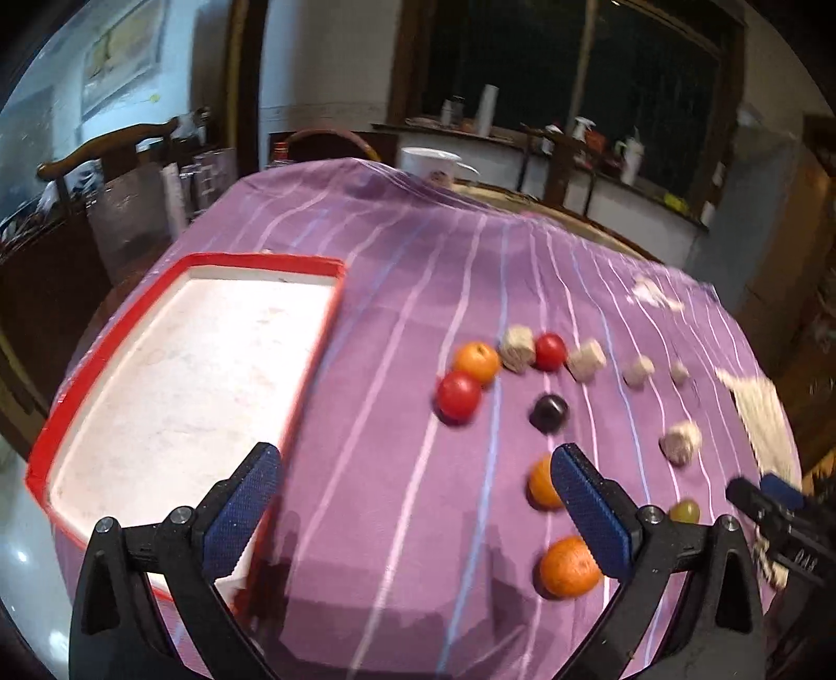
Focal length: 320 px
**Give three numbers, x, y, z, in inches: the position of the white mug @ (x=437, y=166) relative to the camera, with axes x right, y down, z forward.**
(1.4, -12.2, 18.8)

